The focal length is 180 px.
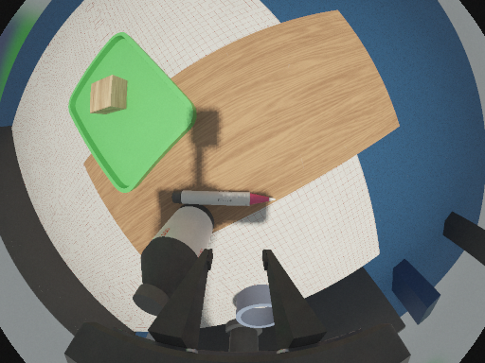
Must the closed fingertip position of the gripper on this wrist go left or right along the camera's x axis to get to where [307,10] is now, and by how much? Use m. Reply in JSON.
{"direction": "right", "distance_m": 0.488}

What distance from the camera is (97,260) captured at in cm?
30.0

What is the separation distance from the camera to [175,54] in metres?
0.197

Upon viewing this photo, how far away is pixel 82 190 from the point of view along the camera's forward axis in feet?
0.833

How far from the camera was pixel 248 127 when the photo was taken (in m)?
0.224

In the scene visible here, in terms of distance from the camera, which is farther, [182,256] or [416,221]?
[416,221]

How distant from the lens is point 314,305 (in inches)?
17.77

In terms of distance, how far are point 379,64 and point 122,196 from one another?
173.9 centimetres

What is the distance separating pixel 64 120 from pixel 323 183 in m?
0.514

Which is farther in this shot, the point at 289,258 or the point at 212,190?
the point at 289,258

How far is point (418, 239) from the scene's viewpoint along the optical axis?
1284 millimetres

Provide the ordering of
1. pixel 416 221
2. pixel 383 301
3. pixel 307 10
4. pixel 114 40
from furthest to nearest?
1. pixel 416 221
2. pixel 307 10
3. pixel 383 301
4. pixel 114 40

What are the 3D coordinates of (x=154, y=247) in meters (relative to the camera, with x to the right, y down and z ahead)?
(-0.082, 0.061, 0.142)

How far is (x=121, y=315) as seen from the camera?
1.204ft

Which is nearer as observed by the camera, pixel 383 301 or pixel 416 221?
pixel 383 301

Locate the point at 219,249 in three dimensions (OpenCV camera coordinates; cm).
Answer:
(-3.7, 11.3, 27.3)

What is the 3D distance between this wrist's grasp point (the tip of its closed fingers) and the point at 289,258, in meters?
0.183

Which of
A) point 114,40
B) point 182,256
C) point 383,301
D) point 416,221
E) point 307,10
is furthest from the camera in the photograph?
point 416,221

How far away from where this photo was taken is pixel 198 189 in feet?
0.810

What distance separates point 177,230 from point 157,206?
0.345ft

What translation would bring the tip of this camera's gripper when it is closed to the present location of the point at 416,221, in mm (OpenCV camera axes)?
(1910, 384, 1087)

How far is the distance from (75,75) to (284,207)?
0.476 m

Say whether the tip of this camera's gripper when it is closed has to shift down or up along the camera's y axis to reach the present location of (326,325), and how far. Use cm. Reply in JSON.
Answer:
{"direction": "down", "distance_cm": 37.6}

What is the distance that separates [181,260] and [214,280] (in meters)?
0.189

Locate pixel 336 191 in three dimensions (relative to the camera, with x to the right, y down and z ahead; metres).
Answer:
(0.145, 0.015, 0.244)

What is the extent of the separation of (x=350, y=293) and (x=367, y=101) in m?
0.550

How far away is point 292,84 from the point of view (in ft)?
0.681
